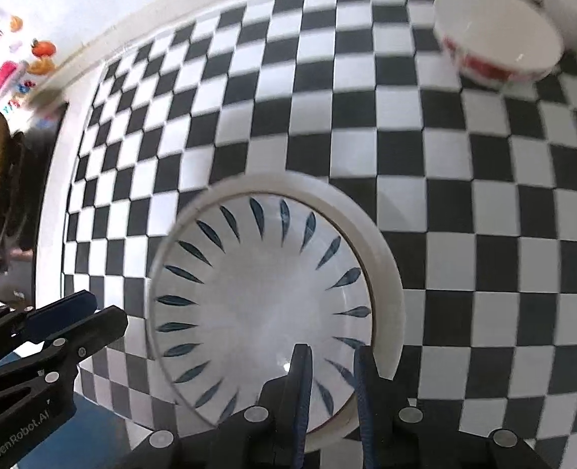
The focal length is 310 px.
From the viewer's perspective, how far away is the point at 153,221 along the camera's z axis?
0.317m

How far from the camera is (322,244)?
0.219m

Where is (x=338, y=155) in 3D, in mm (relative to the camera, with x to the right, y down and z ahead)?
(40, -67, 254)

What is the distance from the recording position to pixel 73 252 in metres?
0.373

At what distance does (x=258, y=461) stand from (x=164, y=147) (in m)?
0.339

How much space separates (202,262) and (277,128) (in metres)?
0.137

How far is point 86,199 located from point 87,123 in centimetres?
14.6

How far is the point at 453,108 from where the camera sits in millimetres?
225

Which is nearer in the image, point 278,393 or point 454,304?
point 278,393

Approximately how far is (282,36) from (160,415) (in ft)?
1.450

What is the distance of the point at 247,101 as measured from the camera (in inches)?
11.67

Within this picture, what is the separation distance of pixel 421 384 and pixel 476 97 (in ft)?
0.822

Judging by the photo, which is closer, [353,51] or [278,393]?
[278,393]

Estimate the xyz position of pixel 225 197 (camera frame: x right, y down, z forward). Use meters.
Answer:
(-0.049, -0.028, 0.234)

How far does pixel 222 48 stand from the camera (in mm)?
327

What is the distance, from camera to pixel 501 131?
0.209 metres

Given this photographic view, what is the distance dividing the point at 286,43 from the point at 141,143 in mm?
205

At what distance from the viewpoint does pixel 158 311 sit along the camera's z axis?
246mm

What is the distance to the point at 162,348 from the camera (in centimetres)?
24.2

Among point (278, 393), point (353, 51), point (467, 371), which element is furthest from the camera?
point (353, 51)

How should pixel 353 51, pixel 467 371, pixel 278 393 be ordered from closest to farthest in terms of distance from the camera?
pixel 278 393 < pixel 467 371 < pixel 353 51

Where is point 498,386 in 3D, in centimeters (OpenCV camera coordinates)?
(16.3, 11.7, 18.0)
